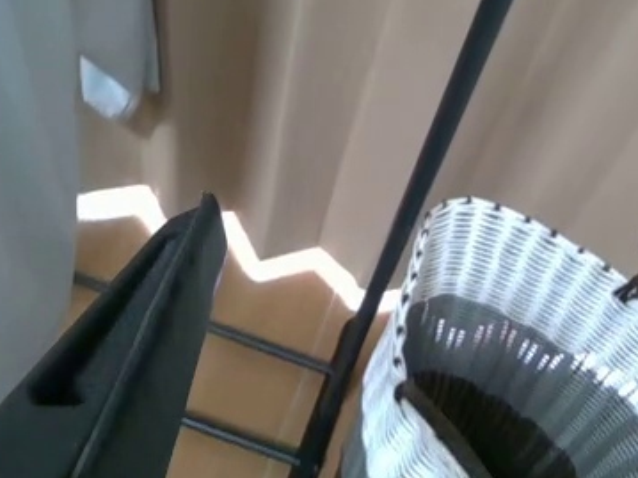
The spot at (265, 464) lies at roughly 82.7 cm from the camera.
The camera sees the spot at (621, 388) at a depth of 61.6 cm.
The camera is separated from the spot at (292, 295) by 101.4 cm.
